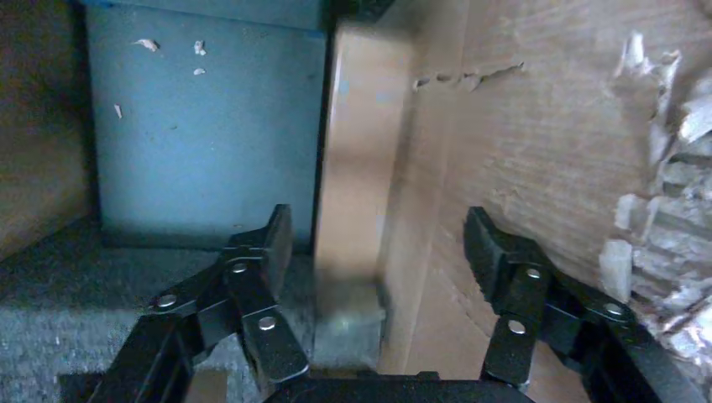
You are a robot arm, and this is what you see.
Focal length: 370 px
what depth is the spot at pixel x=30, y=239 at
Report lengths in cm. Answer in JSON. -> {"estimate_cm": 28.3}
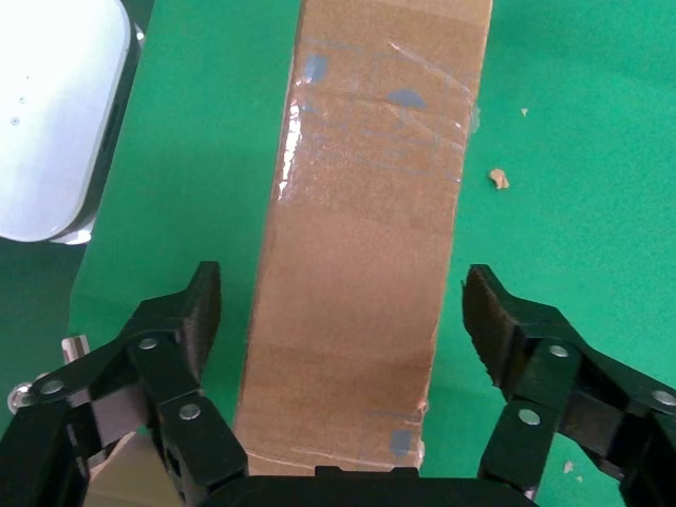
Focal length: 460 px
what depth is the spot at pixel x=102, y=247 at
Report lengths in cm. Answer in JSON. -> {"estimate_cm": 34.0}
